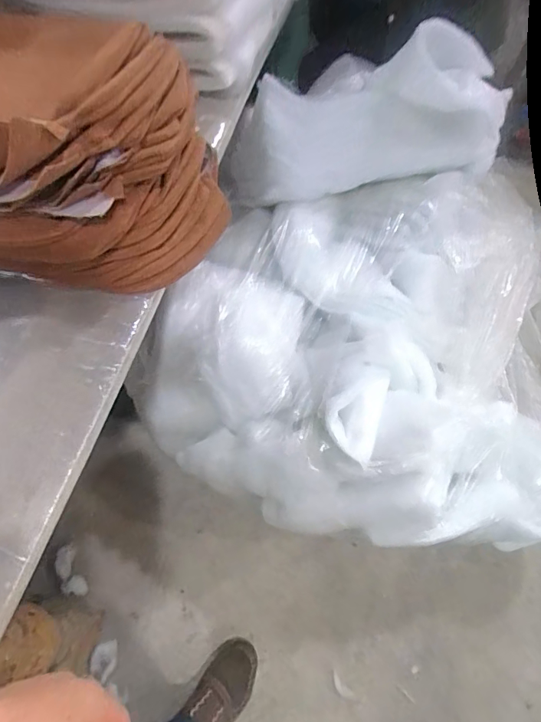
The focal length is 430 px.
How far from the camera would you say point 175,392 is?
31.53 inches

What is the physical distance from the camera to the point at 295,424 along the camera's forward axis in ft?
2.494

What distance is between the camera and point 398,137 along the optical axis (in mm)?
826

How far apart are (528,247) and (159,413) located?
871 millimetres

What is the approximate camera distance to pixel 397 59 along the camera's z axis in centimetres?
76.3

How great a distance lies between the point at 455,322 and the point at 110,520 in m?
0.944

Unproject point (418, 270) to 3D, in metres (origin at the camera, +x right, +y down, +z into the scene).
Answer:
(0.279, -0.170, 0.814)

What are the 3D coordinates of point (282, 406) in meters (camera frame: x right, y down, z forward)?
(0.022, 0.083, 0.788)

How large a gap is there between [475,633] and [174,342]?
920 millimetres

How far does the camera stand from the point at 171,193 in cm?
47.5

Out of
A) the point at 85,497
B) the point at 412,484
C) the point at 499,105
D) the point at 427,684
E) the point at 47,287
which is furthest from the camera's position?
the point at 85,497

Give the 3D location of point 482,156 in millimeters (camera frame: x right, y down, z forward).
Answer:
(441, -425, 900)

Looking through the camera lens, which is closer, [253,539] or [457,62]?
[457,62]

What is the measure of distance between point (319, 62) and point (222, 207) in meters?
0.816

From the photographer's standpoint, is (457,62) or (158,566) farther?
(158,566)

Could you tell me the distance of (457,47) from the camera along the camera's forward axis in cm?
75.3

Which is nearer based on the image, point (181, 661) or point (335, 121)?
point (335, 121)

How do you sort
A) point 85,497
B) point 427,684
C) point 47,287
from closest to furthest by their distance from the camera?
point 47,287, point 427,684, point 85,497

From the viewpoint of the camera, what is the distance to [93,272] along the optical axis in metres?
0.479

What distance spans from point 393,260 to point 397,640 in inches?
32.59

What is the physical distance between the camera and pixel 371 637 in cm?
96.9

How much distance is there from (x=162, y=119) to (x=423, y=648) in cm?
112.0

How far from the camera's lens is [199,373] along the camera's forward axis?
75.9cm
